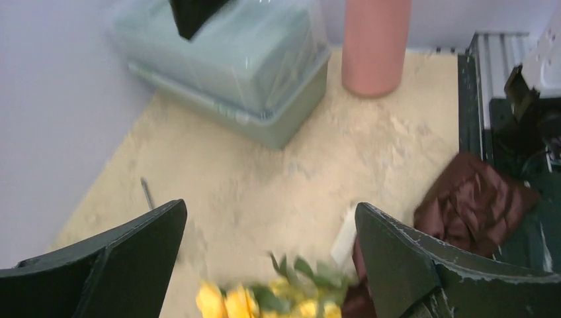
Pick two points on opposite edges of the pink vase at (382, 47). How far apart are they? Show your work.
True size ≈ 11.1 cm
Edges: (343, 45), (405, 49)
Apparent size = √((405 − 343)² + (49 − 45)²) = 62 px
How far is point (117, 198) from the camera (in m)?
0.575
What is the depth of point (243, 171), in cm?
55.5
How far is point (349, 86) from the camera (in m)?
0.594
